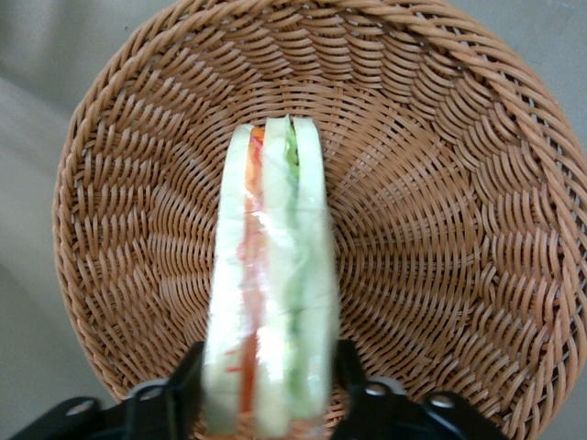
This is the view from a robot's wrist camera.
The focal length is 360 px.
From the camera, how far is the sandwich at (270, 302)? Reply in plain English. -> I'd say 0.149 m.
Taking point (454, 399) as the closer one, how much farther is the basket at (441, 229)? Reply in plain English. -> Looks like 0.104 m.
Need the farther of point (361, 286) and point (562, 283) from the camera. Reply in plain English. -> Point (361, 286) is the more distant one.
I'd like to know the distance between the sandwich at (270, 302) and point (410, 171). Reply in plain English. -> It comes to 0.115 m.
